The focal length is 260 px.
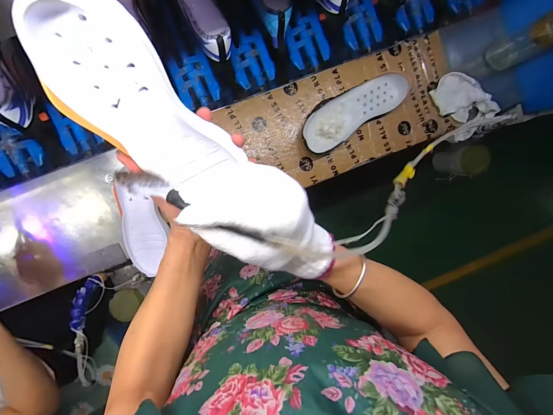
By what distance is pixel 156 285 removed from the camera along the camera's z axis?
0.32 metres

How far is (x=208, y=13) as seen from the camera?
49.7 centimetres

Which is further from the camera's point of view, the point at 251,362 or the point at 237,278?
the point at 237,278

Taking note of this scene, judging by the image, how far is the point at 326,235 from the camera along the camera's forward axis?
0.923ft

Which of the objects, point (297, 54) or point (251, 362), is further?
point (297, 54)

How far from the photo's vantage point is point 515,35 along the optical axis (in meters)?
0.54

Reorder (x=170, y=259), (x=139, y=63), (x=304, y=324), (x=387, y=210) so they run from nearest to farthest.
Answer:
(x=139, y=63)
(x=304, y=324)
(x=170, y=259)
(x=387, y=210)

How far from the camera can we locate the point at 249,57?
58.9 centimetres

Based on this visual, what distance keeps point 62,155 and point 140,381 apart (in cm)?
53.5

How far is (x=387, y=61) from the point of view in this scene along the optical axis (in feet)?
1.90

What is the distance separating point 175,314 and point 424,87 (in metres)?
0.68

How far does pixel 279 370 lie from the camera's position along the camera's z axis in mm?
199

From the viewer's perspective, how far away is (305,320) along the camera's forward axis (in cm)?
27.1

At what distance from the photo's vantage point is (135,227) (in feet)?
1.85

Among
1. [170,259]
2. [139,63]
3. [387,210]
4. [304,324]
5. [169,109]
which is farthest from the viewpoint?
[387,210]

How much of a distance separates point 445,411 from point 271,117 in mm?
544

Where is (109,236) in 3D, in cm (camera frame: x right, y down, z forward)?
(-37.3, 6.6, 57.8)

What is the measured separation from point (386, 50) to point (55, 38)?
2.000ft

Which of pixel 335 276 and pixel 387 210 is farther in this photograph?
pixel 387 210

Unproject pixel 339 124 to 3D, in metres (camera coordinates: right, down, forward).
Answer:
(0.140, -0.184, 0.574)

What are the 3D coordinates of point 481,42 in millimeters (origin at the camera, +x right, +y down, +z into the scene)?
(473, -379, 597)

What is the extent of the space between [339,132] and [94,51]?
1.569ft

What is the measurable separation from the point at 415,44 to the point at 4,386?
1070 millimetres
